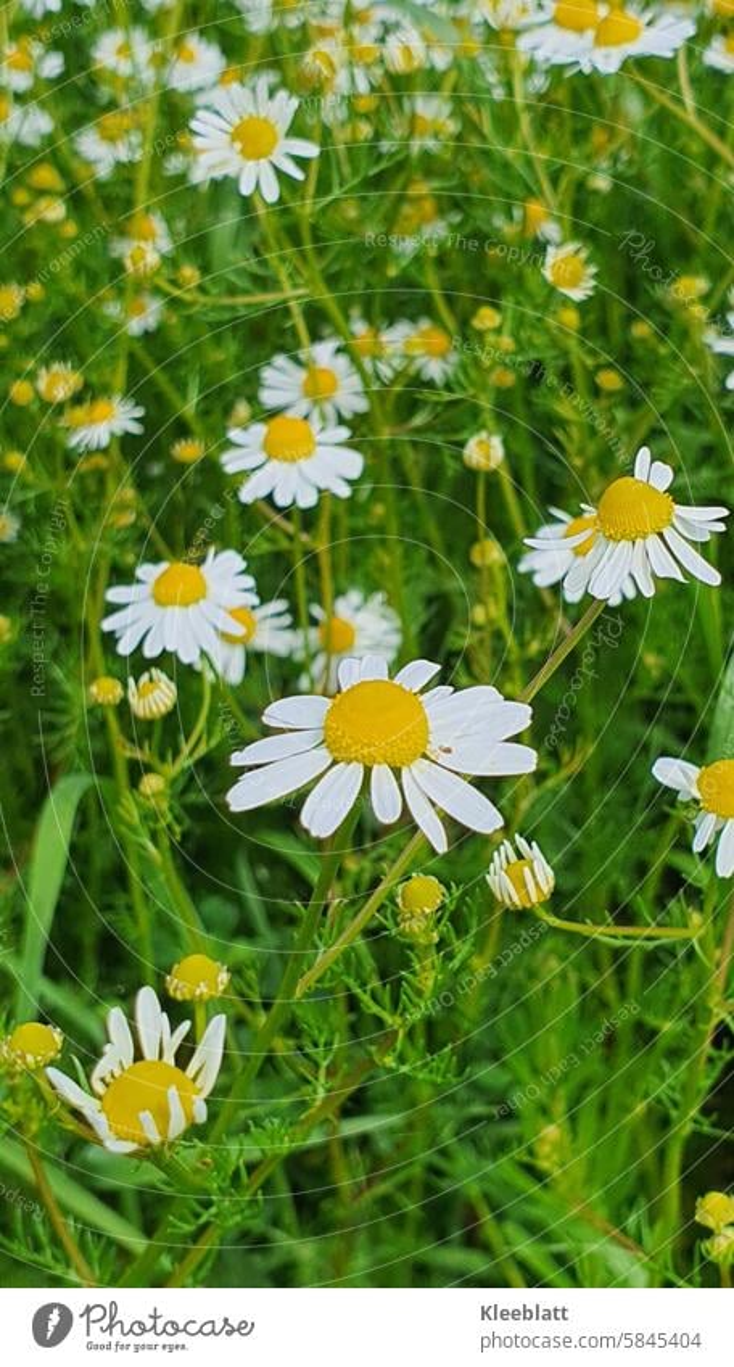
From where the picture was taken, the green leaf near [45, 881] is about 19.2 cm away.
